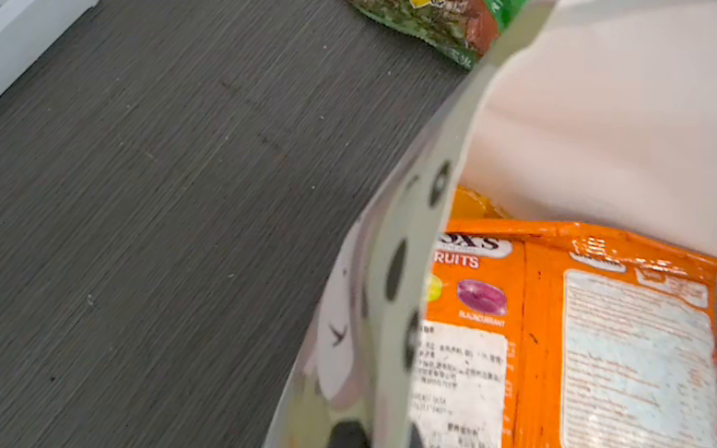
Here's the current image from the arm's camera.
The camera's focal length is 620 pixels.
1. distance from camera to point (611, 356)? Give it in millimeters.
The depth is 226mm.
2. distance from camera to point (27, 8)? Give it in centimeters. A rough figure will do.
About 36cm.
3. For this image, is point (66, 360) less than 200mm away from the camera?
No
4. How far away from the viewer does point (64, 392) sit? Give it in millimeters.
I'd estimate 337mm.
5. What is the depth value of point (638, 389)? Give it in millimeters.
Roughly 225mm from the viewpoint.
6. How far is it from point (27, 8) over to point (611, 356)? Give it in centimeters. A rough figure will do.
I'd say 36cm.
